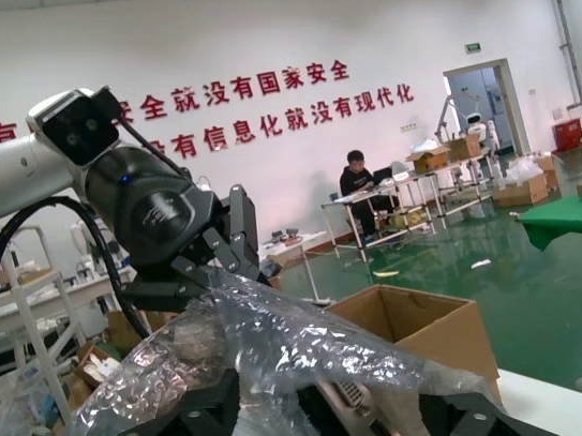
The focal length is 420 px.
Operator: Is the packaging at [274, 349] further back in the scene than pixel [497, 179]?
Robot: No.
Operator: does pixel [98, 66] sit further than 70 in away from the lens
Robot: Yes.
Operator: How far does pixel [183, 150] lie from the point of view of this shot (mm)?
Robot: 4882 mm.
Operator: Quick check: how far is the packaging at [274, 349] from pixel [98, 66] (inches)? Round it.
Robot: 204 in.
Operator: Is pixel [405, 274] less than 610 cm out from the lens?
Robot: Yes.
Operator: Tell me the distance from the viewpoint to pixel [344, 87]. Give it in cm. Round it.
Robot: 556 cm.
